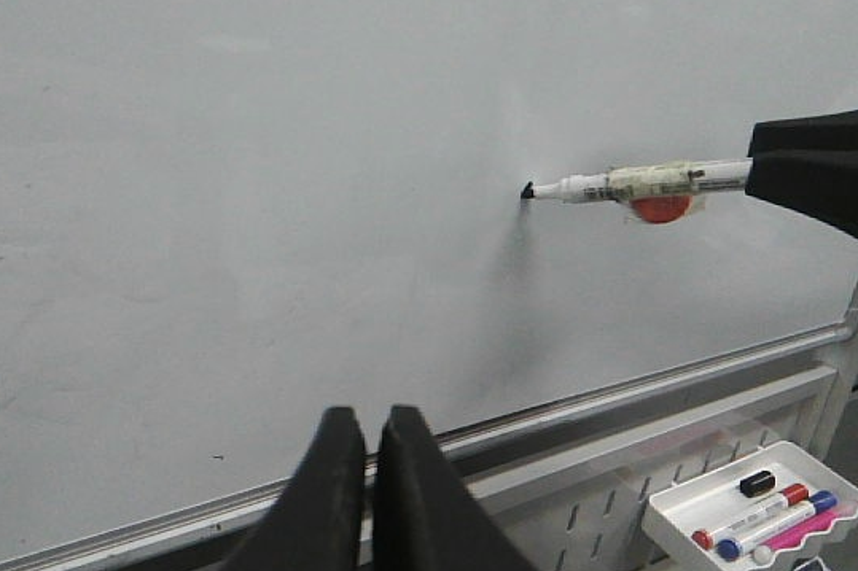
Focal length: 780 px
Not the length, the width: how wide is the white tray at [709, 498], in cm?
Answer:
9.8 centimetres
